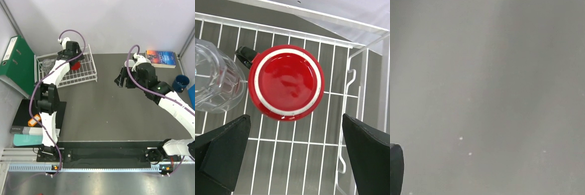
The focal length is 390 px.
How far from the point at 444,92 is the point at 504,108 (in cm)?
8.2

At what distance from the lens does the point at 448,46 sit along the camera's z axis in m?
0.47

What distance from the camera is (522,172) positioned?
15.90 inches

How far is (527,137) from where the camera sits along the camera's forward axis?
0.41 meters

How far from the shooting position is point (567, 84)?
39.6 cm

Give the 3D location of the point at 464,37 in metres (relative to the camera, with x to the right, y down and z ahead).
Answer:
(-0.027, -0.071, 0.463)

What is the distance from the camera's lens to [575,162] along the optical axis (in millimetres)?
380

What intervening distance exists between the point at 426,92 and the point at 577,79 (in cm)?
18.6

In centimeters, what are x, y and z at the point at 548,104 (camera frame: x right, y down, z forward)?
(6.4, 0.8, 40.2)

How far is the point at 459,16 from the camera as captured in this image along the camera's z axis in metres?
0.47

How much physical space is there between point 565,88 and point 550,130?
45 mm

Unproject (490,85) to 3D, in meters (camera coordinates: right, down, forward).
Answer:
(0.004, -0.014, 0.437)

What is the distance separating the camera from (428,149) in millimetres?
462

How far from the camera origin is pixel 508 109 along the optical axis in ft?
1.38

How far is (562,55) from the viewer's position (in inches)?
15.88

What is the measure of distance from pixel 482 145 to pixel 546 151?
7.5 centimetres
